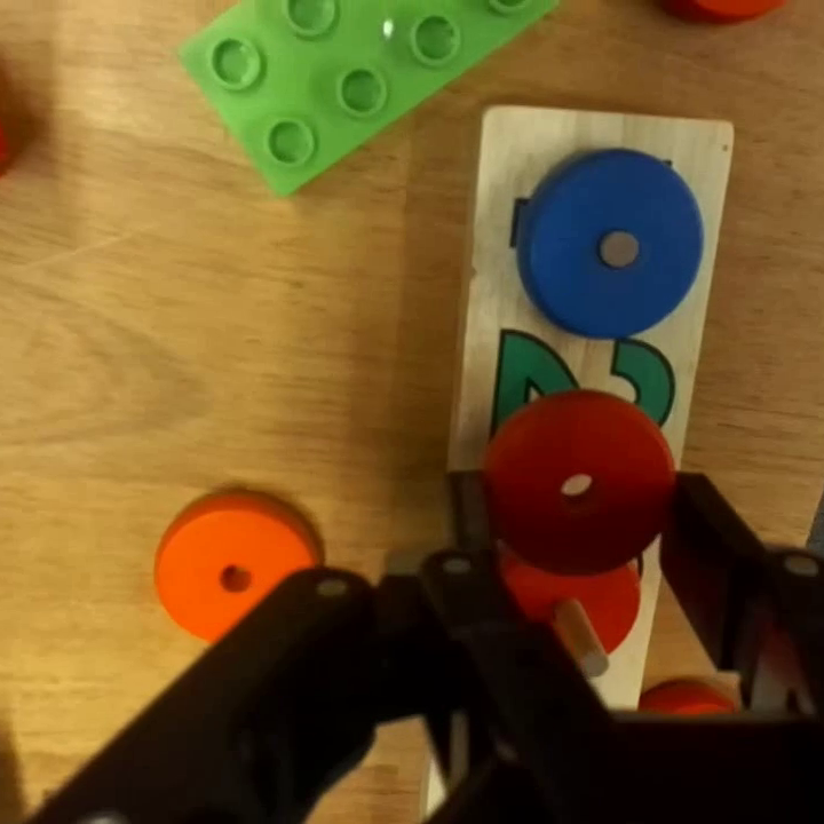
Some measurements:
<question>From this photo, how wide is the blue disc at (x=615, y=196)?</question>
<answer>4 centimeters</answer>
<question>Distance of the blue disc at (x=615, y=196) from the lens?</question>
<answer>17 centimeters</answer>
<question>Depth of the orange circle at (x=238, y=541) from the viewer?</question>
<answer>19 centimeters</answer>
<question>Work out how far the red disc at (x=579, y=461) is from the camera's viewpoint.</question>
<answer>16 centimeters</answer>
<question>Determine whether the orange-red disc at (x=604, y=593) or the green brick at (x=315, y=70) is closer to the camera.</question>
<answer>The green brick</answer>
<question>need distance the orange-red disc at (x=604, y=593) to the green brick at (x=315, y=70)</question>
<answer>12 centimeters</answer>
